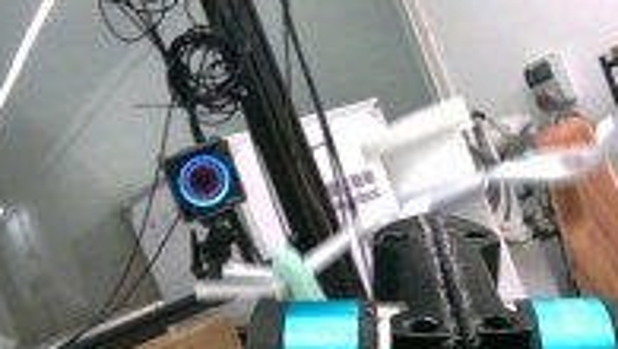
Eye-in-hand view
Q1. Range to the spot at (14, 84)? Give it in centimetres.
A1. 288 cm

Q2. What's the range from the camera to the spot at (131, 65)? Give it in centimetres.
A2. 314 cm

Q3. Figure out the depth difference between the spot at (137, 150) and the closer spot at (204, 322)
Give it in centimetres.
A3. 93 cm

Q4. Determine the distance from the spot at (137, 150) to the spot at (26, 236). Give it in centimetres.
A4. 58 cm

Q5. whether the spot at (549, 77) is farther from the viewer than the spot at (26, 236)
A5. yes

Q6. The spot at (30, 131) is how far from the camera? Give it in centimetres.
A6. 286 cm

Q7. Please give distance of the spot at (30, 131) from the spot at (549, 77). Give it in centimetres.
A7. 232 cm

